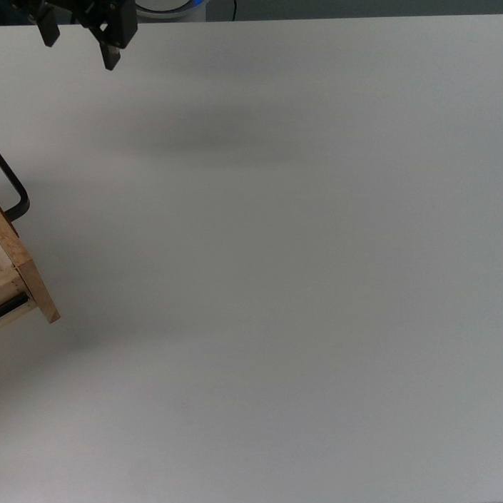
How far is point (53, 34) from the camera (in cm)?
67.6
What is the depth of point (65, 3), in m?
0.587
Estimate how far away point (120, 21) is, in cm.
58.3
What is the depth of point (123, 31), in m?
0.599
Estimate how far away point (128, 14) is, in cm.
59.3
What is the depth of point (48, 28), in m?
0.664
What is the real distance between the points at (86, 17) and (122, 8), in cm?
4.1
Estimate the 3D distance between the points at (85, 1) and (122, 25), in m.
0.039
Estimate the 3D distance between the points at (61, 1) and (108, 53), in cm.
6.7
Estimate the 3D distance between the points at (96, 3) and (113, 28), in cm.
3.9
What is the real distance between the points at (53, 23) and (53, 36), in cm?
1.4
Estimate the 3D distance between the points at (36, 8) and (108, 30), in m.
0.074
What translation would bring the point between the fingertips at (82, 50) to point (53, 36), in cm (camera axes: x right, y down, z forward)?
-3.2, -1.5, 0.3
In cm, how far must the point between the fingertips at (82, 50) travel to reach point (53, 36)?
3.6
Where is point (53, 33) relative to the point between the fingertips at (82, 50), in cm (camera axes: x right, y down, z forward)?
-3.1, -1.8, 0.2
